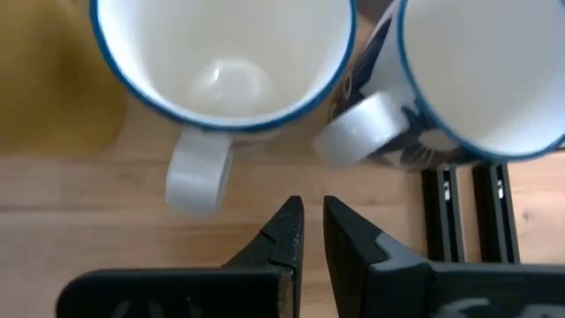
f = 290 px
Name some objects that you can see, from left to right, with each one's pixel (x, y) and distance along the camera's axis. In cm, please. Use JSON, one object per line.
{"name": "yellow object", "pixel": [59, 96], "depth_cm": 11.0}
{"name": "white mug", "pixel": [230, 71], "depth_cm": 18.9}
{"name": "black metal rail", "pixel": [445, 239], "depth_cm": 23.5}
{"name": "black metal rail", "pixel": [497, 229], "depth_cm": 24.3}

